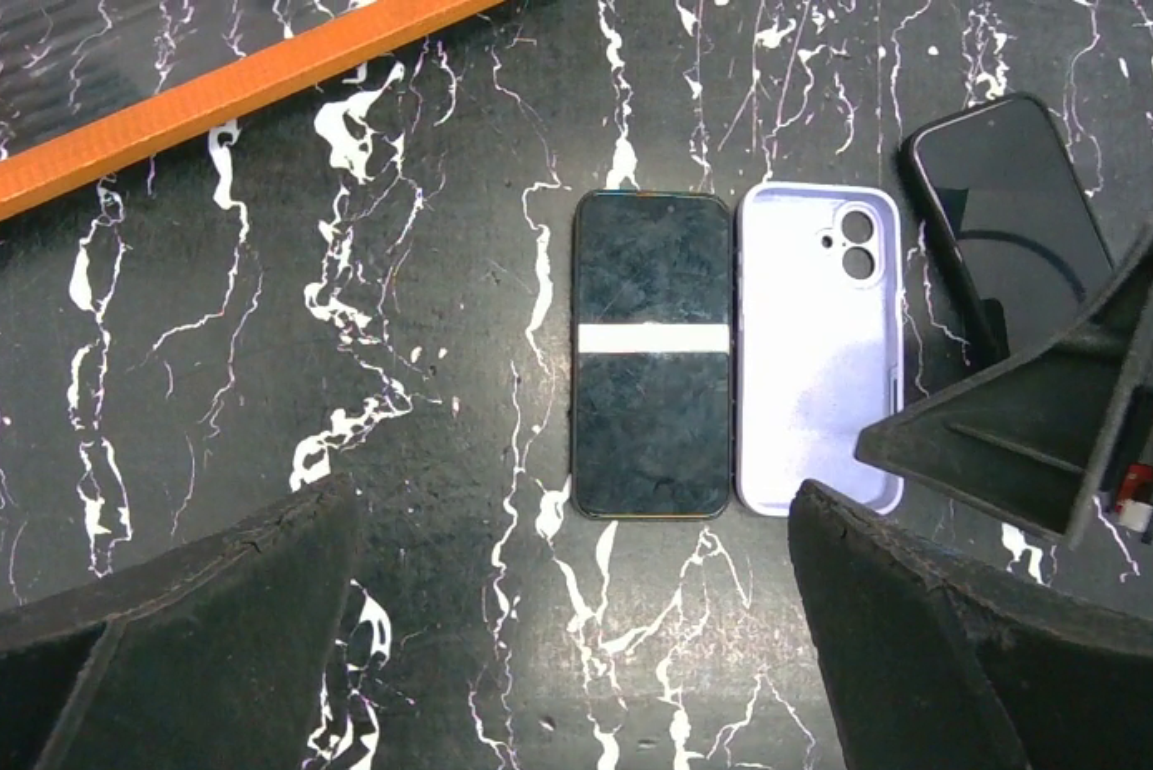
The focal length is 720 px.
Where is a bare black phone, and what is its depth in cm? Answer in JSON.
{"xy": [1019, 253], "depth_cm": 33.4}
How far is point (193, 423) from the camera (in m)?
0.306
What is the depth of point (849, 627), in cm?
11.5
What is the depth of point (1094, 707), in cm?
6.1
